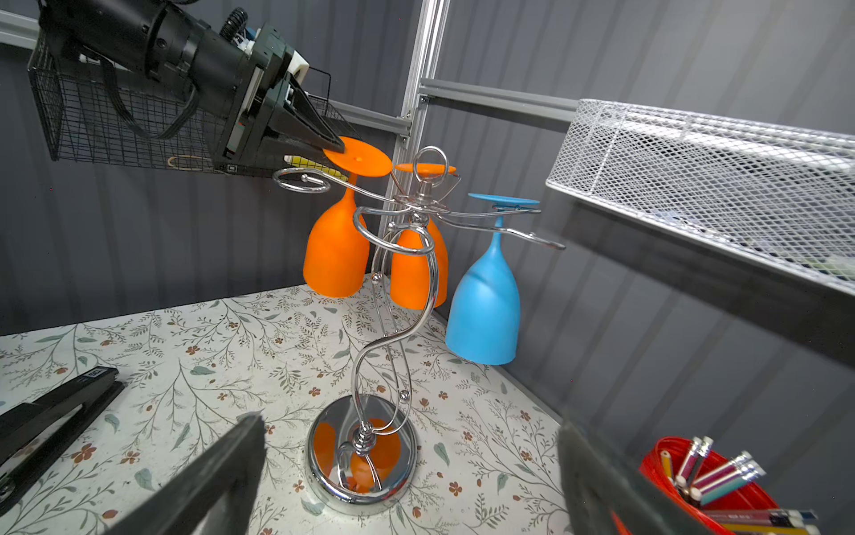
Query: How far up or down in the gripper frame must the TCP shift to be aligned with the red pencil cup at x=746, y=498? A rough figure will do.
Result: down by 26 cm
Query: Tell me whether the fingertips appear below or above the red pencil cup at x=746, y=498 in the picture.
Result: above
